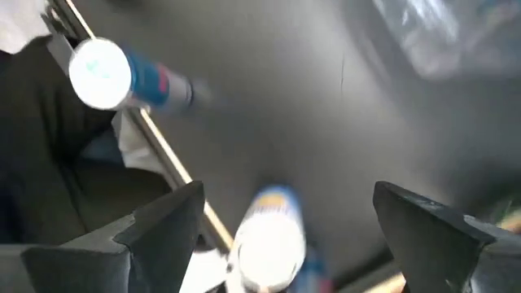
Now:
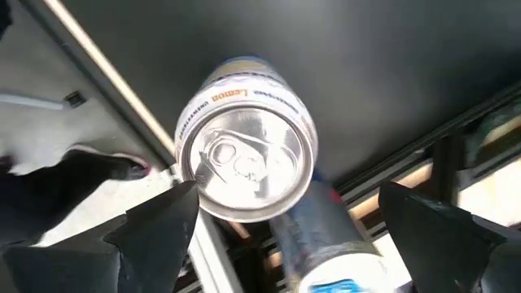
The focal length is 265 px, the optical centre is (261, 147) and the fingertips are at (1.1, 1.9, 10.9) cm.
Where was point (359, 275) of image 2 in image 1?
out of view
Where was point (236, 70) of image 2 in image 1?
[268, 206]
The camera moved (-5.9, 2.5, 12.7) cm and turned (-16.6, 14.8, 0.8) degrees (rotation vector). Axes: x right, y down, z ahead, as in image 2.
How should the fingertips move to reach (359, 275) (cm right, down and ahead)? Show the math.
Same point in image 1: out of view, so can't triangulate
Depth by eye ≈ 13.3 cm
Right of the camera = (x - centre x) · depth / focal length = (359 - 261) · 13.3 / 265 = 4.9 cm
Down from the camera = (y - centre y) · depth / focal length = (275 - 147) · 13.3 / 265 = 6.4 cm
Offset = (right, down, depth) - fingertips = (4.9, 6.4, 13.3) - (1.1, 1.9, 10.9) = (3.8, 4.5, 2.4) cm
Between the fingers? no
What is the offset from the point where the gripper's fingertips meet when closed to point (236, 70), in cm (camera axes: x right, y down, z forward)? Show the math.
Same point in image 1: (268, 206)
Lens distortion: small
Without the rotation = (268, 206) rotated by (16.6, -14.8, -0.8) degrees = (199, 129)
Shift in y = 129 - 70 = 59 px
Pixels from centre = 129 - 147 = -18 px
Depth = (focal length · move down - pixels from centre · move ahead) / shift = (265 · 2.5 - (-18) · 12.7) / 59 = (662.5 - (-228.6)) / 59 = 891.1 / 59 = 15.1 cm
Right of the camera = (x - centre x) · depth / focal length = (236 - 261) · 15.1 / 265 = -1.4 cm
Down from the camera = (y - centre y) · depth / focal length = (70 - 147) · 15.1 / 265 = -4.4 cm
Offset = (right, down, depth) - fingertips = (-1.4, -4.4, 15.1) - (1.1, 1.9, 10.9) = (-2.5, -6.3, 4.2) cm
Between the fingers? no
